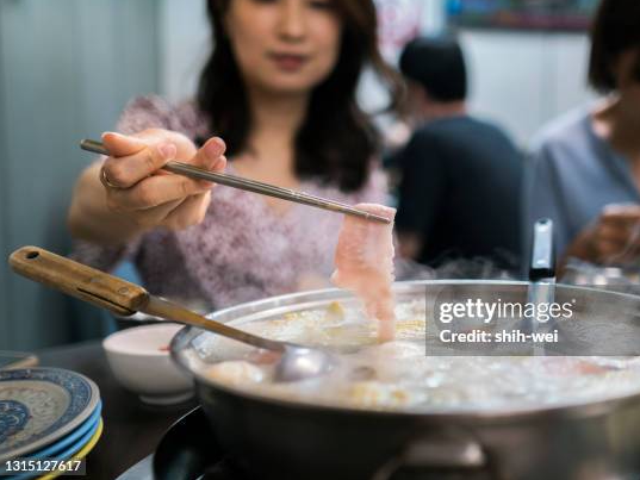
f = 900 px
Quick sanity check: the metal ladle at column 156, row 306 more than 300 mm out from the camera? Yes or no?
Yes.

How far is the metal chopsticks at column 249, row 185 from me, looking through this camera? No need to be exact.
585 mm.

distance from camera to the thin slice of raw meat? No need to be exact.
660 mm.

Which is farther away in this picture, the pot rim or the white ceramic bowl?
The white ceramic bowl.

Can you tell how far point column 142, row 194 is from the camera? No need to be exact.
666 mm.

